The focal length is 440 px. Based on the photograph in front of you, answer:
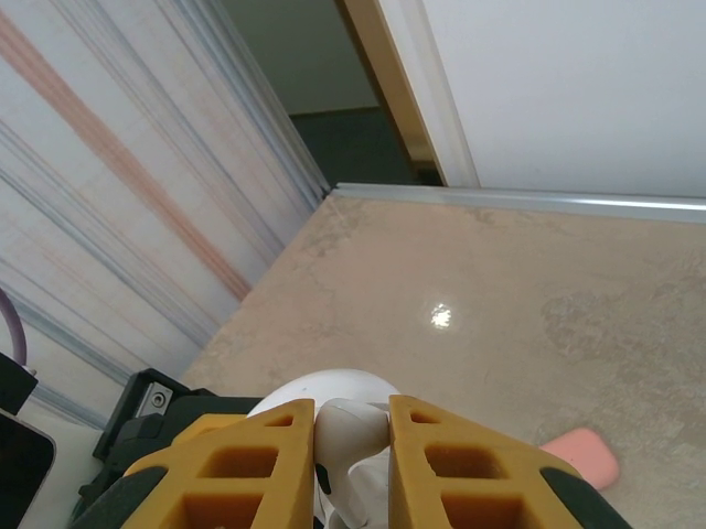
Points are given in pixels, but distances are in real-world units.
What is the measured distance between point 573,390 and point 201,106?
2.107 ft

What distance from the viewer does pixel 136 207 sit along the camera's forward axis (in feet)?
2.104

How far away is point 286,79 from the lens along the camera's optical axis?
10.394ft

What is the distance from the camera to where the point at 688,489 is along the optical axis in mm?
320

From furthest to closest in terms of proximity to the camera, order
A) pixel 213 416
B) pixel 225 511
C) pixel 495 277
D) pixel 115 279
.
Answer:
1. pixel 115 279
2. pixel 495 277
3. pixel 213 416
4. pixel 225 511

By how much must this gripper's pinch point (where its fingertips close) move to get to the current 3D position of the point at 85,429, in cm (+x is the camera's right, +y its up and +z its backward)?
(-9.5, -2.6, -5.9)

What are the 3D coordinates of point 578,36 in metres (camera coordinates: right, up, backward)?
(0.256, 0.252, -0.483)

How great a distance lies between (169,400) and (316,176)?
71.4 cm

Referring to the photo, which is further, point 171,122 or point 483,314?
point 171,122

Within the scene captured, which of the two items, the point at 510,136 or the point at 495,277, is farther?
the point at 510,136

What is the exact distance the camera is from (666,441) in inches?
13.56

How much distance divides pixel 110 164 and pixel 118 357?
28.6 centimetres

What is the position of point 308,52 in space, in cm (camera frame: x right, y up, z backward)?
(-27.6, 137.7, -284.1)

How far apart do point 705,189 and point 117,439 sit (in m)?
0.666

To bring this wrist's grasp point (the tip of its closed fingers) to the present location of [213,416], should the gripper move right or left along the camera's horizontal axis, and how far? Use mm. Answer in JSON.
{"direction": "left", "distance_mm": 45}

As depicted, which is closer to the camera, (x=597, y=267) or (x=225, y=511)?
(x=225, y=511)

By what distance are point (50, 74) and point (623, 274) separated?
71.7 centimetres

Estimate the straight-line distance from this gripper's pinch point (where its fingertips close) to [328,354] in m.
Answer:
0.477

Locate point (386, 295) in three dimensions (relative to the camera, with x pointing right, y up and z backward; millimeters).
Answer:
(49, -46, -587)

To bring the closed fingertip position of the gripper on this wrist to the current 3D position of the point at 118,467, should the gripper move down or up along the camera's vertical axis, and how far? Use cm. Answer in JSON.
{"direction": "down", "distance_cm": 3.2}

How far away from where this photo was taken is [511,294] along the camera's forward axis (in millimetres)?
502

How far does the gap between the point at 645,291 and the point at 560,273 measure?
3.28 inches

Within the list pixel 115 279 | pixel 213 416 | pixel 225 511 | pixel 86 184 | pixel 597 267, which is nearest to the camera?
pixel 225 511

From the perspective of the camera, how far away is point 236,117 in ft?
2.404

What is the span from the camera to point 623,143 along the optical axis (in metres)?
0.547

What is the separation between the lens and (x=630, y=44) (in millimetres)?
460

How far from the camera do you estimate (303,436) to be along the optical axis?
0.242 ft
